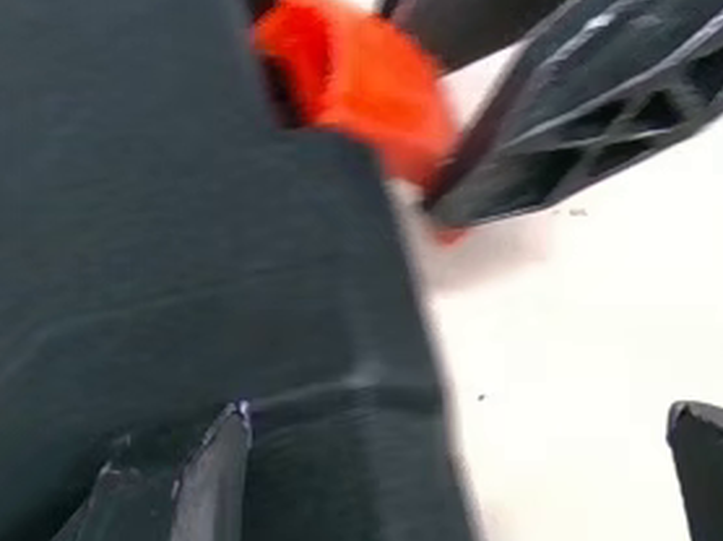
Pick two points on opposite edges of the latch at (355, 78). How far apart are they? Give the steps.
True size: about 3.1 cm
Endpoints: (258, 19), (456, 139)
Apparent size = sqrt((456 - 258)^2 + (139 - 19)^2) = 232 px
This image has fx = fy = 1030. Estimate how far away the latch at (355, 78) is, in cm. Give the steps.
Distance = focal length * true size / apparent size = 1030 * 3.1 / 232 = 13.8 cm
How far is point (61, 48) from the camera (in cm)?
13.2
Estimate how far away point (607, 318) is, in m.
0.169
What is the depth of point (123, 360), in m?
0.107
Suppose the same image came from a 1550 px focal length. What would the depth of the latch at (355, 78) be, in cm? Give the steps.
Distance = focal length * true size / apparent size = 1550 * 3.1 / 232 = 20.7 cm
